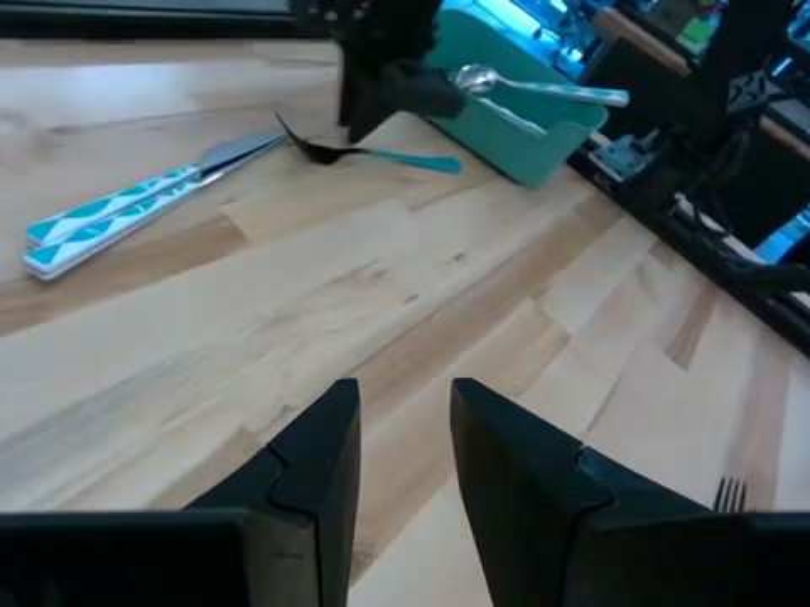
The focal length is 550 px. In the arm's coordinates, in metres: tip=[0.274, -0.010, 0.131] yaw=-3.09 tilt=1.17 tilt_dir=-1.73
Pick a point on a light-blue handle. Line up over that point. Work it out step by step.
Light-blue handle: at (439, 162)
Spot straight below the gripper: (218, 602)
Gap right in the picture ≈ 0.141 m
Gap up in the picture ≈ 0.395 m
Picture right, in the arm's axes = (cos(yaw), sin(yaw)) = (cos(-3.09), sin(-3.09)) = (-0.999, -0.052)
Picture up, in the arm's axes = (-sin(yaw), cos(yaw)) = (0.052, -0.999)
Move = gap right * picture right + gap up * picture up = 0.141 * (-0.999, -0.052) + 0.395 * (0.052, -0.999) = (-0.120, -0.402) m
Target = tip + move = (0.274, -0.010) + (-0.120, -0.402) = (0.154, -0.412) m
Length of the move = sqrt((-0.120)^2 + (-0.402)^2) = 0.420 m
Lined up before moving (within 0.02 m)? 0.420 >= 0.02, so no
